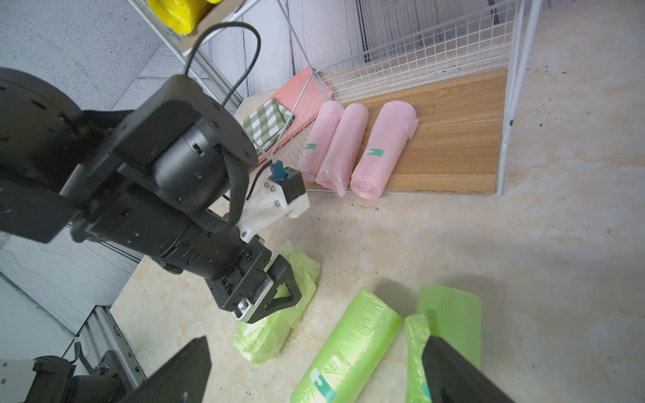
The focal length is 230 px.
(1) Suppose the fingertips of the gripper sit at the origin. Along the camera axes, x right, y down, z forward, where is the small teal label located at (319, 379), in centimeters?
Solution: 0.1, 9.2, 11.3
(2) Find x, y, z, in centimeters, such that the roll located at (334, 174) is at the fingertip point plus (x, y, z) along the camera axes x right, y down, z forward.
Solution: 2.2, -10.1, 21.3
